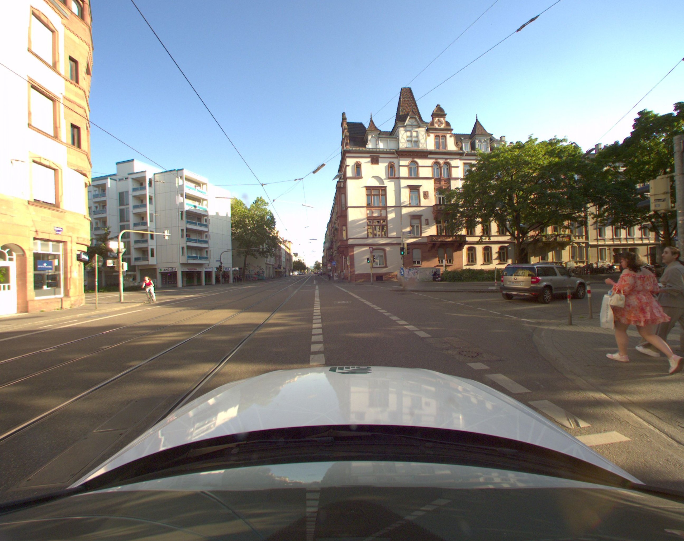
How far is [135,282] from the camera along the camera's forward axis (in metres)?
38.0

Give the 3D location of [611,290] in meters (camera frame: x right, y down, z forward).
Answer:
(4.07, 0.33, 3.93)

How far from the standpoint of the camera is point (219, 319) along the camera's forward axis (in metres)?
8.89

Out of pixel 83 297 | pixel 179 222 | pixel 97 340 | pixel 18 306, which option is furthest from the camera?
pixel 179 222

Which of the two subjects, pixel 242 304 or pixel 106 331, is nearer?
pixel 106 331

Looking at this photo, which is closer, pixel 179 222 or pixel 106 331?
pixel 106 331

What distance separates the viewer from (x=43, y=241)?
12.6 metres

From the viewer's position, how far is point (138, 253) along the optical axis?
4181cm

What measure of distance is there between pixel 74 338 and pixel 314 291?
14.2 meters

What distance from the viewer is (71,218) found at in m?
13.8

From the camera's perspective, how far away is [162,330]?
24.2 feet

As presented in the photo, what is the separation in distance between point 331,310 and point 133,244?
4614cm

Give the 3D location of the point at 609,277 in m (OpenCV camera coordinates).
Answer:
(4.09, 0.13, 3.98)

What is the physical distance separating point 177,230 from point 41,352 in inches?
1590

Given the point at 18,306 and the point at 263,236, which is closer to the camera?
the point at 18,306

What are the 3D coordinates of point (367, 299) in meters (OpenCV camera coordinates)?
(1.09, 1.56, 13.47)

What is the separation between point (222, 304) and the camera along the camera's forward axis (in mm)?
13331

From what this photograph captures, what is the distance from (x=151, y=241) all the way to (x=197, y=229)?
22.7 feet

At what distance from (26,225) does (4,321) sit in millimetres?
4445

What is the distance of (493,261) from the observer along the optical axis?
35.5m

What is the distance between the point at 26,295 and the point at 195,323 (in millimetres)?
10331

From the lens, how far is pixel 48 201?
42.0ft

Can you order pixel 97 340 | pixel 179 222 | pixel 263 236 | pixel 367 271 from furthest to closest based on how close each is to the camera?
pixel 263 236
pixel 179 222
pixel 367 271
pixel 97 340
